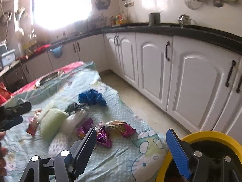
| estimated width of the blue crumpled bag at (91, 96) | 1.8 inches |
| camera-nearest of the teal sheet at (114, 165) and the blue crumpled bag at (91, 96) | the teal sheet |
